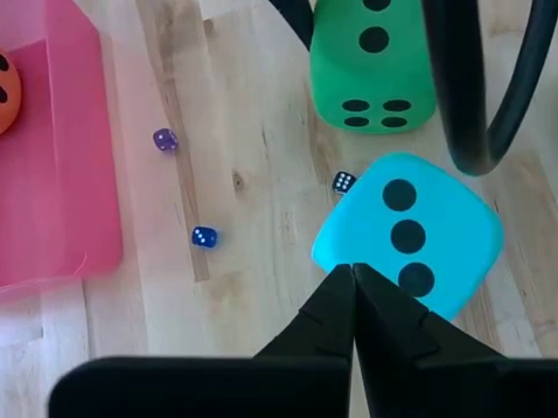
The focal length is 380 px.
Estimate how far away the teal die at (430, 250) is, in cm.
18.3
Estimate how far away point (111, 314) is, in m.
0.288
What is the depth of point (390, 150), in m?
0.279
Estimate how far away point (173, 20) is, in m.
0.334
